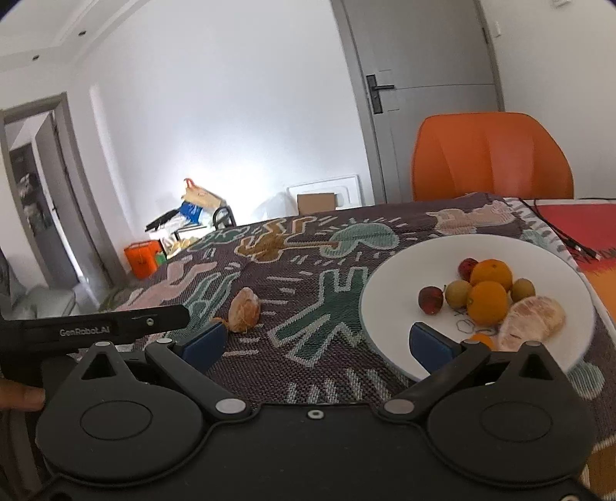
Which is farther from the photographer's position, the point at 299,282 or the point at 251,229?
the point at 251,229

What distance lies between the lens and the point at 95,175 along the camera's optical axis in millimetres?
2030

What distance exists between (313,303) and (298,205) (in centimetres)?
154.3

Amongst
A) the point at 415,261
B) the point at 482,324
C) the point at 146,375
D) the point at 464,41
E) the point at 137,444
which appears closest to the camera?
the point at 137,444

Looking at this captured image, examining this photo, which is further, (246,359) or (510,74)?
(510,74)

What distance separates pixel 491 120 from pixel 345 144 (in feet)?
3.518

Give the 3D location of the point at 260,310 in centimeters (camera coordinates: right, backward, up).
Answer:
(-6.2, -31.3, -6.2)

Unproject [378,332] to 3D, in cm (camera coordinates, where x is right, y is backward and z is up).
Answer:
(4.6, -20.4, -5.7)

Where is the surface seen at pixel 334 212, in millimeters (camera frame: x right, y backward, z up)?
(36, -555, 83)

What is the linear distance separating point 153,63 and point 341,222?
2.172m

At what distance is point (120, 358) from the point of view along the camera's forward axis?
6.8 cm

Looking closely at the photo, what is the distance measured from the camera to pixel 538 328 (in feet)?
0.552

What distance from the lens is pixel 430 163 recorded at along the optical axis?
65.5 cm

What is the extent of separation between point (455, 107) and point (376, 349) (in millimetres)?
1653

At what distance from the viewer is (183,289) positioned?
406 mm

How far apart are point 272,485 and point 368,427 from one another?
2.4 centimetres

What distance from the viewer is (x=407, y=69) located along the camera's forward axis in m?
1.308

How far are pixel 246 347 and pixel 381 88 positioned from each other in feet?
5.221

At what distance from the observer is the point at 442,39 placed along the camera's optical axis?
1157mm

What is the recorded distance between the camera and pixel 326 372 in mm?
219

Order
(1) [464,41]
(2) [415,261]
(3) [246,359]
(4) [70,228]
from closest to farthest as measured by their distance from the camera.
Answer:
(3) [246,359]
(2) [415,261]
(1) [464,41]
(4) [70,228]

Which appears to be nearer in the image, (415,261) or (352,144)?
(415,261)

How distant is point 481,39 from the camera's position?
1.087 m
